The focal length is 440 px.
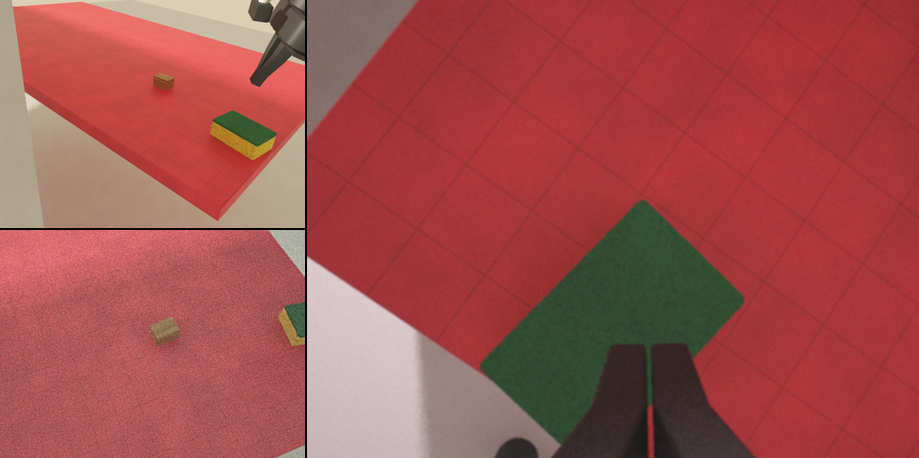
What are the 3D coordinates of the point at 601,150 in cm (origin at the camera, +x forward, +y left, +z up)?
(23.0, 0.6, 4.0)

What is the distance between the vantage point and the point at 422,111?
0.747ft

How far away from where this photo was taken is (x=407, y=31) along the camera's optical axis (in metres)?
0.23

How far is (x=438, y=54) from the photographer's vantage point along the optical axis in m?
0.23

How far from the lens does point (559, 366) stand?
0.606 ft

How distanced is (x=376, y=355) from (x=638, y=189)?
92.2cm

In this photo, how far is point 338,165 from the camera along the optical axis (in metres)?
0.22

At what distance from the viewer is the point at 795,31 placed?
23.9cm

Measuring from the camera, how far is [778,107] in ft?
0.77

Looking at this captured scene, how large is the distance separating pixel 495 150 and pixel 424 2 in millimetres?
81

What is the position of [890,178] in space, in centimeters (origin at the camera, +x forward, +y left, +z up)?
(23.5, -15.1, 2.7)

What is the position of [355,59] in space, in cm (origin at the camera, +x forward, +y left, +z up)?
(60.7, 33.3, 22.0)

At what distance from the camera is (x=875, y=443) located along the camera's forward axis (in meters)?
0.22

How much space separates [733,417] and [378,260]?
0.633 ft

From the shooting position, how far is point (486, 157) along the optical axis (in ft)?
0.74
